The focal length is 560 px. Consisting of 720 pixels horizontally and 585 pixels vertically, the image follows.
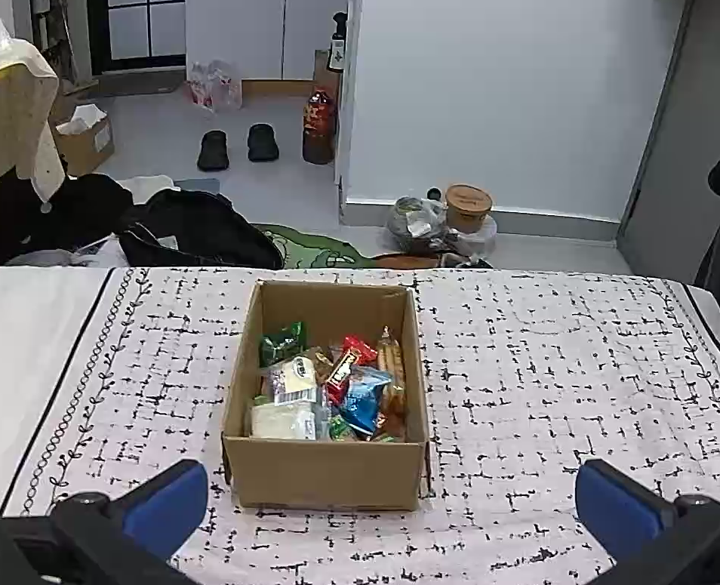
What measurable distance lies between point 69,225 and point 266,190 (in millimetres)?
672

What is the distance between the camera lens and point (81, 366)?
57.2cm

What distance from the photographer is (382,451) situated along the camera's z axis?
396mm

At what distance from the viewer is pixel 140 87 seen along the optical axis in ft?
9.011

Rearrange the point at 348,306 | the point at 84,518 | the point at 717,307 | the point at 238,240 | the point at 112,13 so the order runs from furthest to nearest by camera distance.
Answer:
the point at 112,13, the point at 238,240, the point at 717,307, the point at 348,306, the point at 84,518

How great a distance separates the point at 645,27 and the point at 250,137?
4.680 feet

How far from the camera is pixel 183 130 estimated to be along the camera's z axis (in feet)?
7.432

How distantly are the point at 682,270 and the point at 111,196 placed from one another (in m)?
1.685

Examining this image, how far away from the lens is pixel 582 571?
379 mm

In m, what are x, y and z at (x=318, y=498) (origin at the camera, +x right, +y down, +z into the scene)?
(-0.035, 0.164, 0.428)

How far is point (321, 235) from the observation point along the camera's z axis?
5.434ft

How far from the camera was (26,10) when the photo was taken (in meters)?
2.252

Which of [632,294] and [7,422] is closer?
[7,422]

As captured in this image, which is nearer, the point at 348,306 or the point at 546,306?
the point at 348,306

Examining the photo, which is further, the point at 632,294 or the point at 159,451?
the point at 632,294

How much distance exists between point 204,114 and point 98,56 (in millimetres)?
1133

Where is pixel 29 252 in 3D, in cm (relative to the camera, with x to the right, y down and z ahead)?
(-94.0, -12.7, 140.0)

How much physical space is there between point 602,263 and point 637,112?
497 mm

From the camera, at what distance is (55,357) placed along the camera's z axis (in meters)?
0.579

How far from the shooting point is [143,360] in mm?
589

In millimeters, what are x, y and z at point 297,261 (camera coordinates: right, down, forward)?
(-172, -86, 1550)

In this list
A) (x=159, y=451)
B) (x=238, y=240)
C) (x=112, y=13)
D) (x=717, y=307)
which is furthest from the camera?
(x=112, y=13)

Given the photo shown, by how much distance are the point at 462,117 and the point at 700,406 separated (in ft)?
3.858
